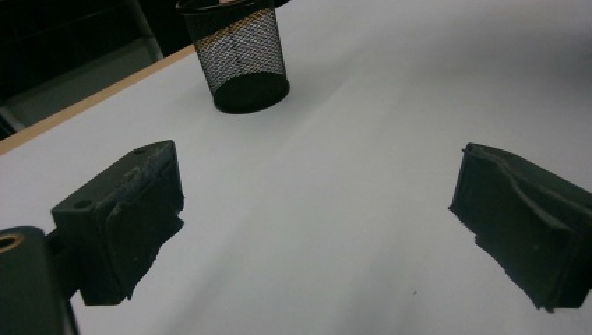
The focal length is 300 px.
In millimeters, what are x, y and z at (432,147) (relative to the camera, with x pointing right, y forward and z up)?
(100, 221, 15)

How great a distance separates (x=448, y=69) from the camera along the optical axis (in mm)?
308

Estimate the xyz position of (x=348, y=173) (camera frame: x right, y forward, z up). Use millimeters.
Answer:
(37, 214, -4)

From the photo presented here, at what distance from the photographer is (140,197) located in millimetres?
74

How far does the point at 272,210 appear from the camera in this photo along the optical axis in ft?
0.651

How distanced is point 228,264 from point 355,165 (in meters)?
0.110

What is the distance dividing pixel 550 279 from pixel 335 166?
162 millimetres

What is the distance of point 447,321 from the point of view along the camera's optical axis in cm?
13.2

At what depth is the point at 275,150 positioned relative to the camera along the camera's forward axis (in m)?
0.248

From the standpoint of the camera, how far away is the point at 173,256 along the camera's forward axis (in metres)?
0.182

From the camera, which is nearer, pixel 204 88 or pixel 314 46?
pixel 204 88

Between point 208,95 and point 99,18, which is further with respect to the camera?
point 99,18

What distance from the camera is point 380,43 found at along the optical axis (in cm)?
38.5

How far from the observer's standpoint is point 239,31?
255mm

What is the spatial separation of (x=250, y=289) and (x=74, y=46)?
5.908ft

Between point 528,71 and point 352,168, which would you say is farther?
point 528,71

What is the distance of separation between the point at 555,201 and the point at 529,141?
18.6 cm

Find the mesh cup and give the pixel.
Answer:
(240,56)
